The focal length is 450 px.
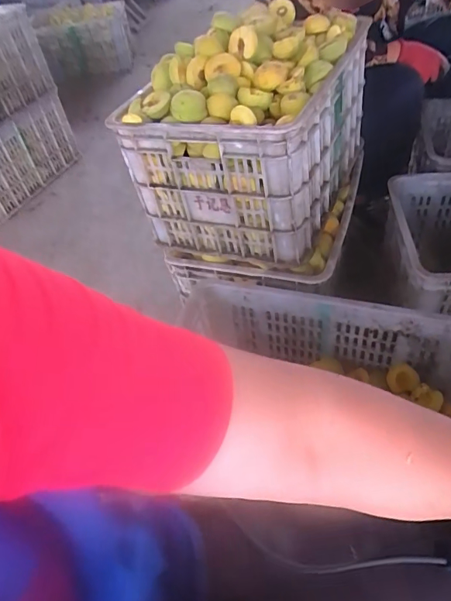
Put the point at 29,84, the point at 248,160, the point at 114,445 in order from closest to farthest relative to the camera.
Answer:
1. the point at 114,445
2. the point at 248,160
3. the point at 29,84

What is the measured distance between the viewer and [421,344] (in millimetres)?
782

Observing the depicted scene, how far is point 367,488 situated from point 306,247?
595 millimetres

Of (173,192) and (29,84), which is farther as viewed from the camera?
(29,84)

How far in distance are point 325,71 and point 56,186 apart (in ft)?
5.887

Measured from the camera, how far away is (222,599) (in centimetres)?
36.0

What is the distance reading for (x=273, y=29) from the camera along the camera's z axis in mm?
811

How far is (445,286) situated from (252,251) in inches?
14.70

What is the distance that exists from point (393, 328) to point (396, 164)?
0.773m

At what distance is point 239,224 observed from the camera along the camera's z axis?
2.732 feet

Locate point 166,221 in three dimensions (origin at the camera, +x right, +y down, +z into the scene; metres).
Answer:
(-0.118, -0.161, 0.912)

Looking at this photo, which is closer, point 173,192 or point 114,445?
point 114,445

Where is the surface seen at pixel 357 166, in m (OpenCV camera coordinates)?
(0.327, -0.331, 1.100)

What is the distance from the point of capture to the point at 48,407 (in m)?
0.176

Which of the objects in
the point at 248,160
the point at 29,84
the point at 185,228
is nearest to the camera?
the point at 248,160

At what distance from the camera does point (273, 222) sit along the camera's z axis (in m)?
0.795

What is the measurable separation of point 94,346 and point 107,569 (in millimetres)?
181

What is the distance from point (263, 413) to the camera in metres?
0.253

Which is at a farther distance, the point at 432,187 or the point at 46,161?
the point at 46,161

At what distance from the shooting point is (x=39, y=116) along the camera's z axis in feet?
6.449

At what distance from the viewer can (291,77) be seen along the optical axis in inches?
28.51

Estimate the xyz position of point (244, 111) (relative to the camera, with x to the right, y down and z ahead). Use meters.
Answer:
(0.029, -0.292, 0.688)

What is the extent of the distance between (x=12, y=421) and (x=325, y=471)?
7.35 inches
